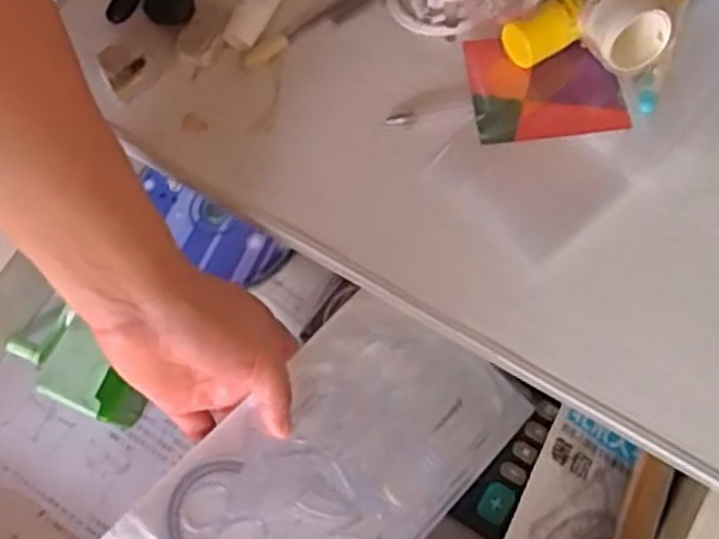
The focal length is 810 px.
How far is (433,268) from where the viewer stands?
15.80 inches

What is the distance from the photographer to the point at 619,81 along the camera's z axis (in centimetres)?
40.4

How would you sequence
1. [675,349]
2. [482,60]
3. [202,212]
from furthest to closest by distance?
1. [202,212]
2. [482,60]
3. [675,349]

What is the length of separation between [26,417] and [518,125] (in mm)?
358

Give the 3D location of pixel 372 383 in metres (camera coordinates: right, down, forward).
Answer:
(0.007, 0.064, 0.461)

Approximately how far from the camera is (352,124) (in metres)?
0.43

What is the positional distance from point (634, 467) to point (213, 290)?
245mm

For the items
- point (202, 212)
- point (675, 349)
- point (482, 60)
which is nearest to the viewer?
point (675, 349)

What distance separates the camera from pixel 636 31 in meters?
0.39

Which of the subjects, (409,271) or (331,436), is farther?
(331,436)

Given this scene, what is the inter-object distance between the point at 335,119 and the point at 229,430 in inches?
6.94

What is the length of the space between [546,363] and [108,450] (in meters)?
0.29

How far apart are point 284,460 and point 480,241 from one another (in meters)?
0.16

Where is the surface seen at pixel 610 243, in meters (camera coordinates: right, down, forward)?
(0.124, -0.013, 0.400)

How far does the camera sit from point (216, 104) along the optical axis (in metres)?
0.44

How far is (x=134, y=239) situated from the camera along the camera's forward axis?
1.230 ft

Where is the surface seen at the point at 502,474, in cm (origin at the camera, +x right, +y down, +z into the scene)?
(8.5, 12.1, 48.3)

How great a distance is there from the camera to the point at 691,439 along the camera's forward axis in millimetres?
372

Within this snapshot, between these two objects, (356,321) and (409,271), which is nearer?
(409,271)

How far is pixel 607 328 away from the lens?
1.278 feet

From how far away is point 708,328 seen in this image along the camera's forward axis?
1.277 feet

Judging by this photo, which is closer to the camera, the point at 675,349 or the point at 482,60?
the point at 675,349

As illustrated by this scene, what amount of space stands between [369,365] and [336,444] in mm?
47
